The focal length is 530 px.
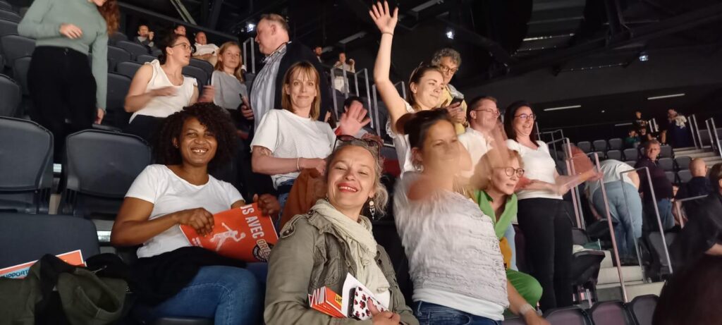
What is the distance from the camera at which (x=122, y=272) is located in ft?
4.48

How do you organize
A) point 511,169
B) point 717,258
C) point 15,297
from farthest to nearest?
point 511,169
point 15,297
point 717,258

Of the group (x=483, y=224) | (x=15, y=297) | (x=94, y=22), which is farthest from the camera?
(x=94, y=22)

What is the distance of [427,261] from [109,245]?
125cm

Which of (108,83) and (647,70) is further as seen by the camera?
(647,70)

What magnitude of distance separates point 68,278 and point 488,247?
1.21m

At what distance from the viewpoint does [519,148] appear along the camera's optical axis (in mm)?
2820

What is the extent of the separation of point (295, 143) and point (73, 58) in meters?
1.35

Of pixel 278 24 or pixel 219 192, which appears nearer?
pixel 219 192

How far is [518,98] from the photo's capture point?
13039 millimetres

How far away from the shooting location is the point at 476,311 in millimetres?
1614

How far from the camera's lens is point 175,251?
1.56 meters

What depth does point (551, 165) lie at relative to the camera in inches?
111

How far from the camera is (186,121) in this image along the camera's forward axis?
2104 millimetres

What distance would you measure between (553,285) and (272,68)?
5.70ft

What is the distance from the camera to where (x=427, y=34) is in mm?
12086

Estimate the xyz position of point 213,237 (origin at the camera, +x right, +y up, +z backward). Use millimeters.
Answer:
(-466, -238, -1678)

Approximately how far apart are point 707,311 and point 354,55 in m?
12.6

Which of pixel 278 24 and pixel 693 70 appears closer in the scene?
pixel 278 24

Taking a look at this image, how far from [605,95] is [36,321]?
13.1 meters

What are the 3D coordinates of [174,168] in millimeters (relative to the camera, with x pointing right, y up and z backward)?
(-690, -23, -1966)

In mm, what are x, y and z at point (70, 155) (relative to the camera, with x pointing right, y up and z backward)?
(-1194, 29, -2188)

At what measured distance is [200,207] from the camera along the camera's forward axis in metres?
1.74
